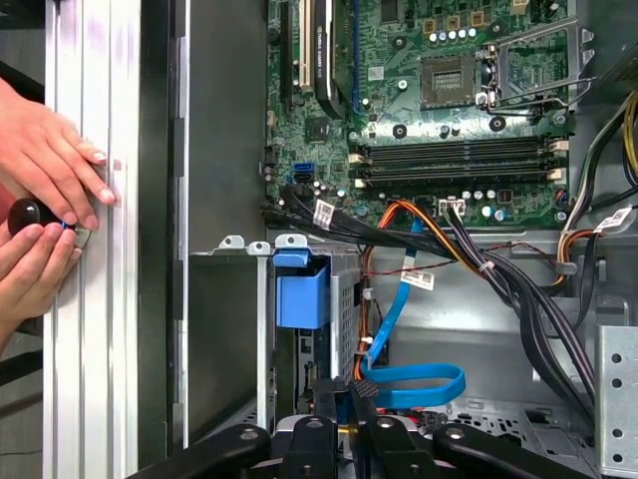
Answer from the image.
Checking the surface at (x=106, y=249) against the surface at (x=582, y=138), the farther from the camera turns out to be the surface at (x=106, y=249).
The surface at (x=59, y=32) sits 46.6cm from the camera.
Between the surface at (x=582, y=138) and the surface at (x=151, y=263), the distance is 32.0cm.
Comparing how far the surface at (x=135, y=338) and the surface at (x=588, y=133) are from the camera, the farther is the surface at (x=135, y=338).
